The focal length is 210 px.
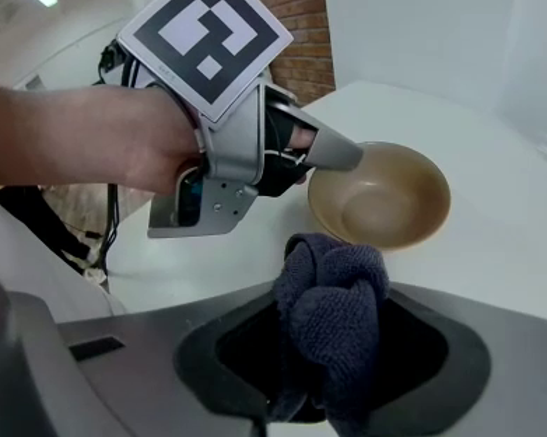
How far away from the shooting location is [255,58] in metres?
0.081

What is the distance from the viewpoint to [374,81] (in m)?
0.396

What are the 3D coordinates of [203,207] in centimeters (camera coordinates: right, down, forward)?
(-4.1, -0.5, 12.6)

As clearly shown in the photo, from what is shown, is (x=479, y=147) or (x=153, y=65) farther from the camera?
(x=479, y=147)

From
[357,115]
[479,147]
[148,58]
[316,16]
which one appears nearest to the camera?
[148,58]

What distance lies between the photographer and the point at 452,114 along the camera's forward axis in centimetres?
24.8

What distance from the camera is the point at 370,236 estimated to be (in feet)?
0.561

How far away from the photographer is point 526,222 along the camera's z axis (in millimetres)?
125

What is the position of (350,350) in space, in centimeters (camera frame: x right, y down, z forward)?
(2.5, 5.0, 7.2)

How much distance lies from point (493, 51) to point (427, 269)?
37.9 centimetres

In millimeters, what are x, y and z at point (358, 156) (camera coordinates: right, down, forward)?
(75, -54, 171)

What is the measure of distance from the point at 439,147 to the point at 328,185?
193 mm

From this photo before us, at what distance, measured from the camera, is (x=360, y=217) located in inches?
7.22

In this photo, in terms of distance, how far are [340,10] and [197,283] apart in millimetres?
587

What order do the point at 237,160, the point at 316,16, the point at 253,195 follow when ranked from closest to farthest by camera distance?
the point at 237,160
the point at 253,195
the point at 316,16

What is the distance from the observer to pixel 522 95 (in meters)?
0.157

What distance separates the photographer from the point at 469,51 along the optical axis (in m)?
0.185

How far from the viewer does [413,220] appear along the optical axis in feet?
0.521

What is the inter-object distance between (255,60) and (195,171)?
0.216 feet

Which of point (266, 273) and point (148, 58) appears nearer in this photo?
point (148, 58)

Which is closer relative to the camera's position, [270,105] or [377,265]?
[377,265]

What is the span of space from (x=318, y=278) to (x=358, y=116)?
325mm

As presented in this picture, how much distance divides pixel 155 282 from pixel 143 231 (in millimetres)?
88
